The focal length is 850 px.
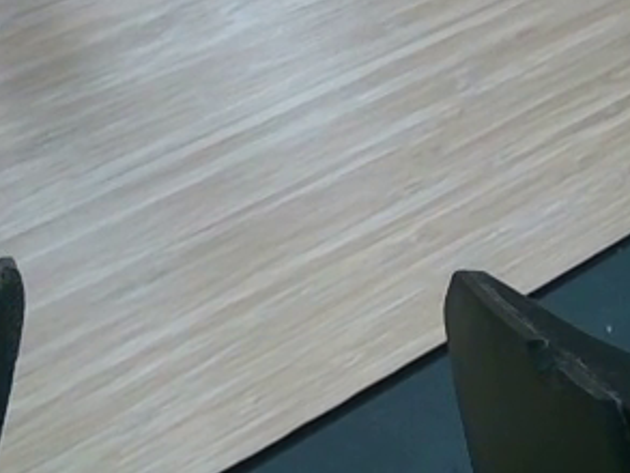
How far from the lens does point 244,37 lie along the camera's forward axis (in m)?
0.297

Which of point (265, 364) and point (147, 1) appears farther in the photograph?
point (265, 364)

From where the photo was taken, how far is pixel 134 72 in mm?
283

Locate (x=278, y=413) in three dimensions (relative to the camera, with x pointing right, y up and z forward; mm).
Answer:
(-15, -72, 352)

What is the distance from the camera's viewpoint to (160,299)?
31.2cm

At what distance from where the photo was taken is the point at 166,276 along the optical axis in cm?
31.1

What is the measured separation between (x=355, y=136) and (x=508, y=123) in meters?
0.074

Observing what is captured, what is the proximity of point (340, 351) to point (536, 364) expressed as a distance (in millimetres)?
256

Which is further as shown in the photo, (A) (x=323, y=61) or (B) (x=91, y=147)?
(A) (x=323, y=61)

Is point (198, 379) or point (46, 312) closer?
point (46, 312)

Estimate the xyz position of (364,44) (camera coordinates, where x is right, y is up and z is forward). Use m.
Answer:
(0.019, 0.074, 0.320)

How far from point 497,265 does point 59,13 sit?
0.219 metres

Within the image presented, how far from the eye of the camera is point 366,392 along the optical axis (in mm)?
372

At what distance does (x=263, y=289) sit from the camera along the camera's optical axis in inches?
13.04

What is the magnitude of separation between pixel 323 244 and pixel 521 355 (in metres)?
0.231

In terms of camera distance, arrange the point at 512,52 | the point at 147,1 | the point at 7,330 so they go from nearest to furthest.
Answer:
1. the point at 7,330
2. the point at 147,1
3. the point at 512,52

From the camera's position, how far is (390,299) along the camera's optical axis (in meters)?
0.361

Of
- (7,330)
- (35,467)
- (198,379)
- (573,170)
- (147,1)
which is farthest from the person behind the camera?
(573,170)

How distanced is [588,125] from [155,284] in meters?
0.207

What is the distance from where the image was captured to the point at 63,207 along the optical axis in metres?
0.285

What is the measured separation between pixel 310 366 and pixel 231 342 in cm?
3.9

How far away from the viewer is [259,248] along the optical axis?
32.5 centimetres

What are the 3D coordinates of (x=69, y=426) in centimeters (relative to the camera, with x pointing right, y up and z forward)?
(-9.0, -7.0, 31.1)
